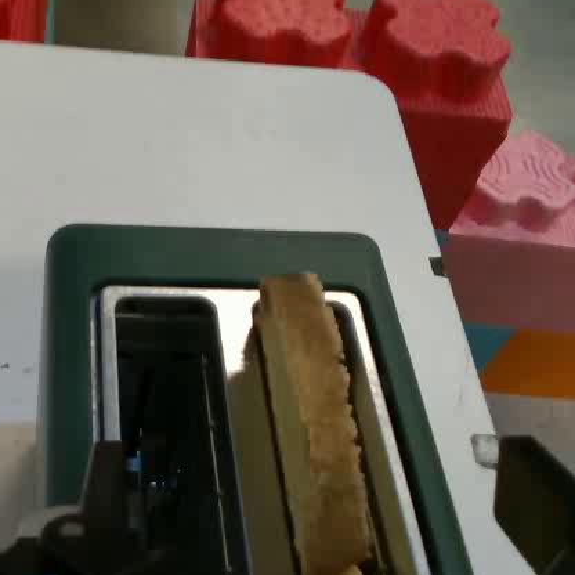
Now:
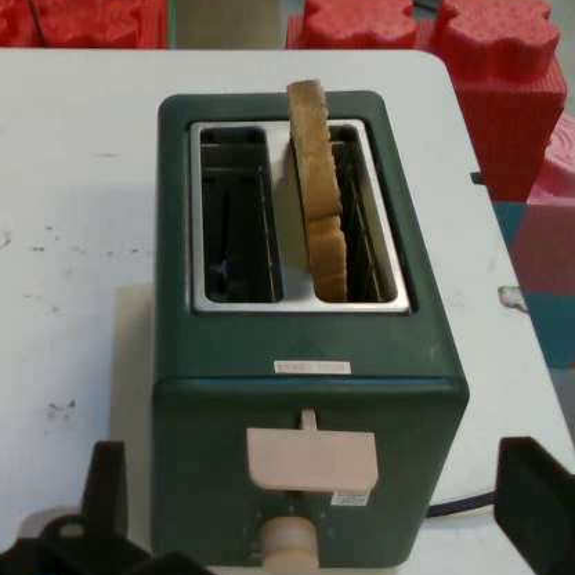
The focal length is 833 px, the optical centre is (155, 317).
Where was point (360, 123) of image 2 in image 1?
[352, 300]
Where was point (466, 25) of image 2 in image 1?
[407, 30]
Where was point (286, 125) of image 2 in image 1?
[246, 300]
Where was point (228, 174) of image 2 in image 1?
[156, 351]
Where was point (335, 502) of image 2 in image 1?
out of view
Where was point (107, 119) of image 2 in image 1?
out of view
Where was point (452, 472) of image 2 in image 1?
out of view
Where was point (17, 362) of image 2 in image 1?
out of view
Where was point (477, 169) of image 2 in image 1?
[437, 252]
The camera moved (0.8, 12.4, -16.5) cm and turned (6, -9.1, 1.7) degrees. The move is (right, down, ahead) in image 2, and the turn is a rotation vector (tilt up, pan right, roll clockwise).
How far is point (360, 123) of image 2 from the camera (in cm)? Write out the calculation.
Match in image 1: (352, 300)
Lens distortion: small
Corrected for the turn = (352, 300) rotated by (-6, 9.1, -1.7) degrees = (500, 381)
Disparity in y = 381 - 123 = 258 px
Pixels from centre = 381 - 317 = 64 px
Depth = (focal length * move down - pixels from centre * move ahead) / disparity = (833 * 12.4 - 64 * (-16.5)) / 258 = (10329.2 - (-1056)) / 258 = 11385.2 / 258 = 44.1 cm
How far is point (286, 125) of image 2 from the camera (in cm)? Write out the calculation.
Match in image 1: (246, 300)
Lens distortion: small
Corrected for the turn = (246, 300) rotated by (-6, 9.1, -1.7) degrees = (385, 384)
Disparity in y = 384 - 125 = 259 px
Pixels from centre = 384 - 317 = 67 px
Depth = (focal length * move down - pixels from centre * move ahead) / disparity = (833 * 12.4 - 67 * (-16.5)) / 259 = (10329.2 - (-1105.5)) / 259 = 11434.7 / 259 = 44.1 cm
